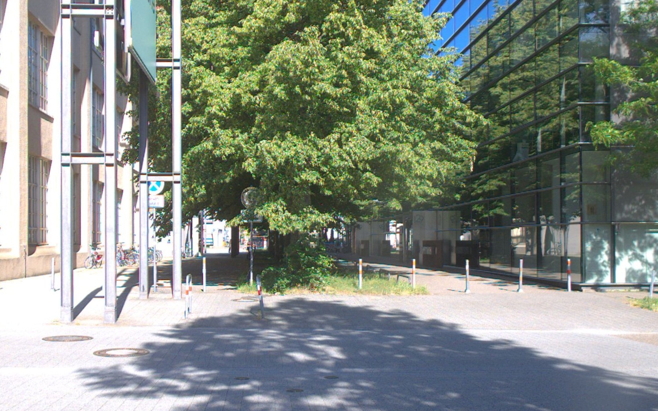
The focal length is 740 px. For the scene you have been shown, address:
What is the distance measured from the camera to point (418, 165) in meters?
21.5

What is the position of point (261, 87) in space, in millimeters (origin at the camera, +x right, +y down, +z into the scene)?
(-1691, -2811, 18522)

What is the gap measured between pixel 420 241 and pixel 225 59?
21666mm

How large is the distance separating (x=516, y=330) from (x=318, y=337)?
4227 mm

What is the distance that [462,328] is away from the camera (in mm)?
14671

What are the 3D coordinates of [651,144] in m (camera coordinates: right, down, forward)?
(8.55, -1.54, 20.18)

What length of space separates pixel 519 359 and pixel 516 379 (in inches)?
62.5

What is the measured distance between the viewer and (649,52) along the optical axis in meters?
18.7

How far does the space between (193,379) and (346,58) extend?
10245mm

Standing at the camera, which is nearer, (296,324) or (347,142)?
(296,324)

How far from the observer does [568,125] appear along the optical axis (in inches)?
1113

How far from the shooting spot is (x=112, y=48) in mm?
14587

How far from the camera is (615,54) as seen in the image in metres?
21.6

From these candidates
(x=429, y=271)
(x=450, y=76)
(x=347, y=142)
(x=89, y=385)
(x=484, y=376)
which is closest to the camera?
(x=89, y=385)

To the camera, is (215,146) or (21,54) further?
(21,54)

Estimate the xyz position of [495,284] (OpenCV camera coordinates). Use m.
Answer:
(5.32, 2.40, 23.93)

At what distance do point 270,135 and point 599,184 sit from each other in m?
11.2

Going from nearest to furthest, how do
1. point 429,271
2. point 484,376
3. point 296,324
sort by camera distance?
point 484,376 → point 296,324 → point 429,271

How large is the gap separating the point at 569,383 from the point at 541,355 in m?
2.26

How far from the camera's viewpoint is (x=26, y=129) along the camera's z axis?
27282 mm

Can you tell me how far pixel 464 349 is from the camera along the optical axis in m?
11.3

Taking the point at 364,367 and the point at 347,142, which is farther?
the point at 347,142

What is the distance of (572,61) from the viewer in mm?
24546
